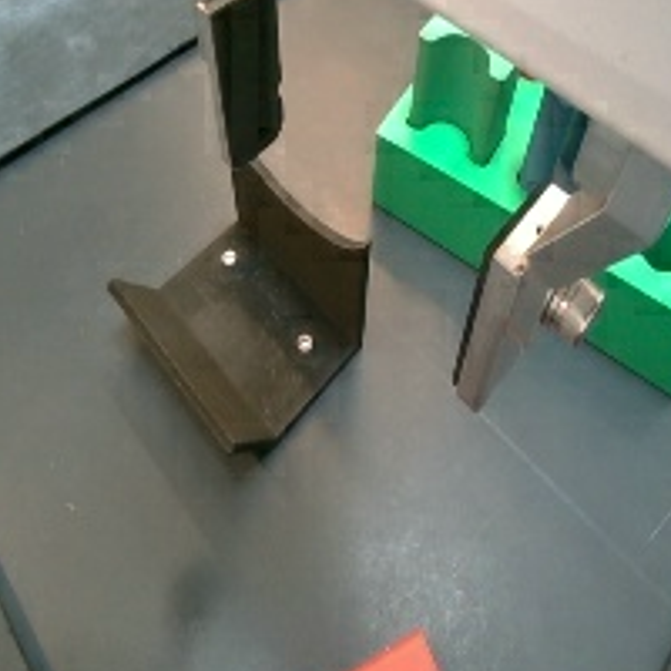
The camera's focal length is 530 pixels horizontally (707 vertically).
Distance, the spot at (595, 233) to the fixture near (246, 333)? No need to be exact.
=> 266 mm.
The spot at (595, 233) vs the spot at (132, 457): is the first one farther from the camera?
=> No.
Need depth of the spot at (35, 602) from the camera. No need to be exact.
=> 271 mm.
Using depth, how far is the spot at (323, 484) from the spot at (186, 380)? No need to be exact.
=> 90 mm.
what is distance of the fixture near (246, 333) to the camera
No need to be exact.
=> 339 mm.
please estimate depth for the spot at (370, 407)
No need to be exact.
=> 325 mm.
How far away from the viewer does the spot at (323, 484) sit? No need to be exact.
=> 303 mm.
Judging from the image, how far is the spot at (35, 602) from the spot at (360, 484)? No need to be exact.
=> 181 mm.
